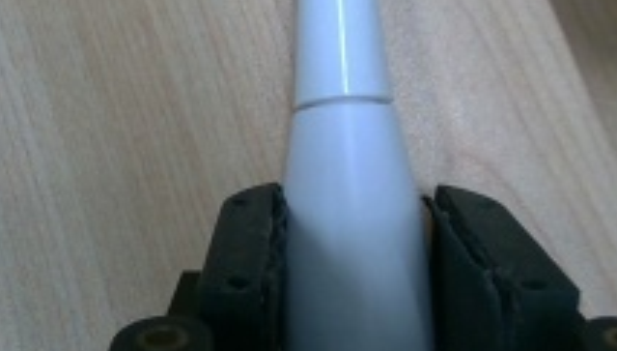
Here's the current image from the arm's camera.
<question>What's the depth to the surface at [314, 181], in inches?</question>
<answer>Approximately 3.5 in.</answer>
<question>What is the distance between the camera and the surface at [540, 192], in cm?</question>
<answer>The surface at [540, 192] sits about 11.2 cm away.</answer>
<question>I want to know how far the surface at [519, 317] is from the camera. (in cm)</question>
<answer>Looks like 7.0 cm.</answer>
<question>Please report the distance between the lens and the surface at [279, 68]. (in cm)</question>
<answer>Somewhere near 11.4 cm.</answer>
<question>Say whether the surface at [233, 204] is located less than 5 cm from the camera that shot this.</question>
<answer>No</answer>
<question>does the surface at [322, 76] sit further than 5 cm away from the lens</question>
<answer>Yes</answer>
